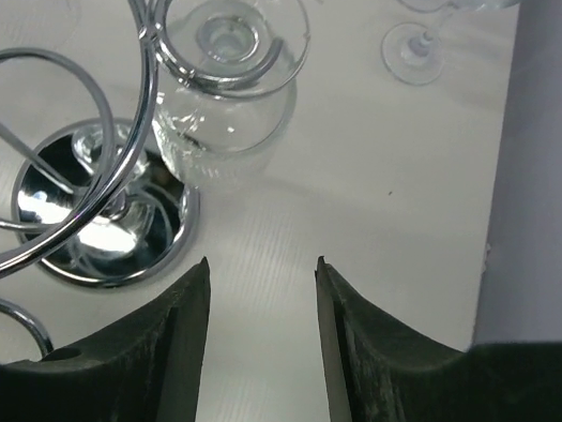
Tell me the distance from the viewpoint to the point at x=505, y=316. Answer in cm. 39.1 centimeters
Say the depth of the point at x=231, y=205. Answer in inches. 14.6 inches
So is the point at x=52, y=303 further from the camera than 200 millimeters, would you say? Yes
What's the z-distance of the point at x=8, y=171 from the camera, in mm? 343 millimeters
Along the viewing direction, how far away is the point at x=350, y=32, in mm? 427 millimeters
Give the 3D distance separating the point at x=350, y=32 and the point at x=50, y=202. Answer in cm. 32.2 centimeters
